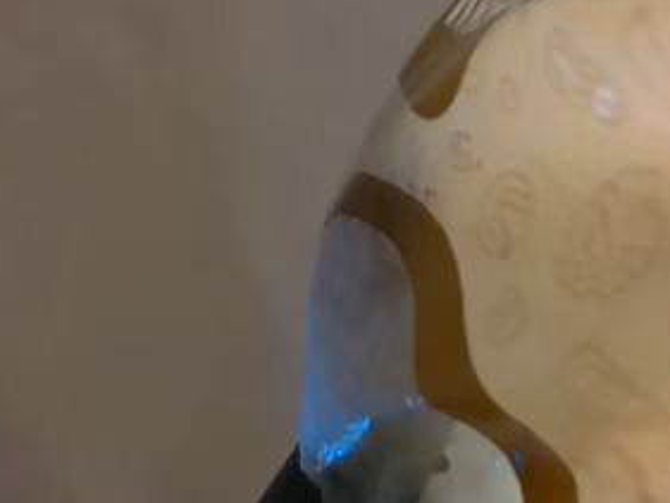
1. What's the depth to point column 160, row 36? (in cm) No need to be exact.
about 30 cm
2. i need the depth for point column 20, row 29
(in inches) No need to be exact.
about 13 in
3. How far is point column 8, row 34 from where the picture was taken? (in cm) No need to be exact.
about 32 cm
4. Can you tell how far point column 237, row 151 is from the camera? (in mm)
about 290 mm
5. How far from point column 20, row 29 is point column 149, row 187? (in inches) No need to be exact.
about 4 in
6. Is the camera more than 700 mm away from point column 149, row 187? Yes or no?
no
